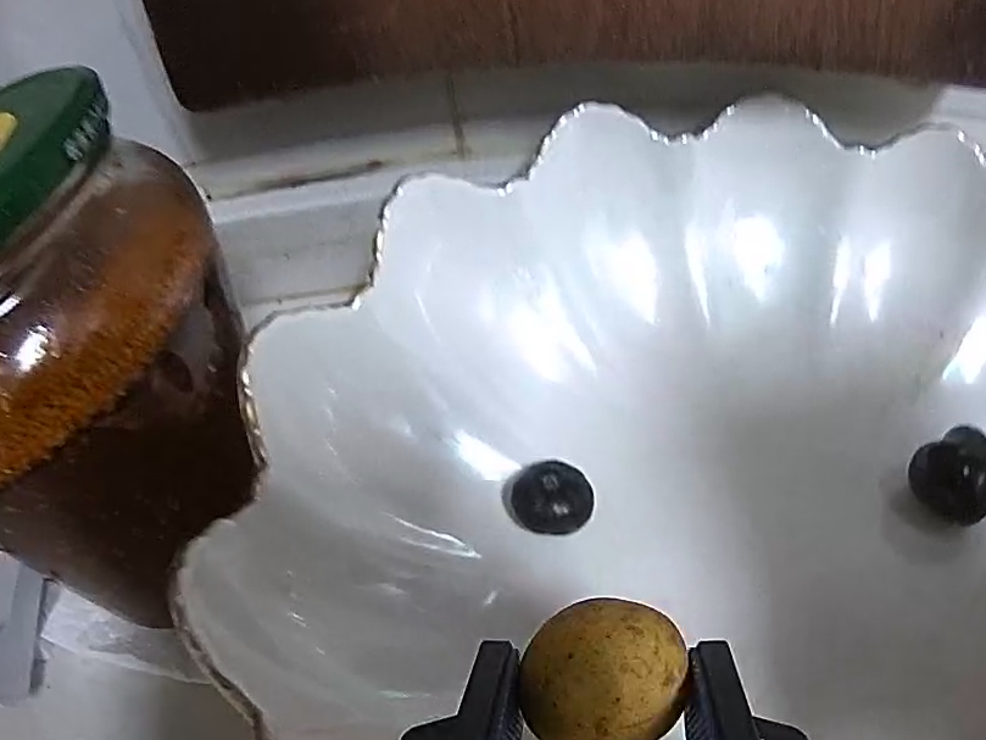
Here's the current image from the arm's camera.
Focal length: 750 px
Input: Moving sideways at a steady speed, the green-lidded jar would exit the picture slowest by heading which way, right or left?
Output: right
Input: To keep the green-lidded jar in view, which half of the photo should you cover, the left or right?
Output: right
Input: If the image is revealed gradually from the bottom up, which of the round yellow-brown fruit @ [606, 695] or the dark cherry-like fruit @ [956, 476] appears first?
Output: the round yellow-brown fruit
Input: If the dark cherry-like fruit @ [956, 476] were nudged slightly to the right from the camera's view, would the dark cherry-like fruit @ [956, 476] and the round dark berry end up further apart or closer together?
Output: further apart
Input: In the camera image, which way should you not move to go from the dark cherry-like fruit @ [956, 476] toward the round dark berry, right or left?
Output: right
